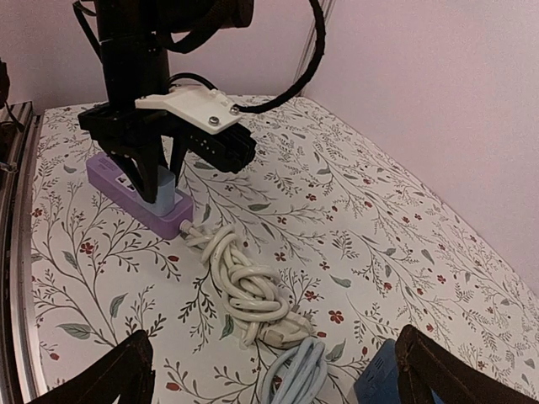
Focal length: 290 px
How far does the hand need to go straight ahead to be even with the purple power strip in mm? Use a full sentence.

In the gripper's forward direction, the gap from the tips to the purple power strip measures 229 mm.

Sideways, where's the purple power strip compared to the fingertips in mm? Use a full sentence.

The left/right displacement of the purple power strip relative to the tool tip is 199 mm left.

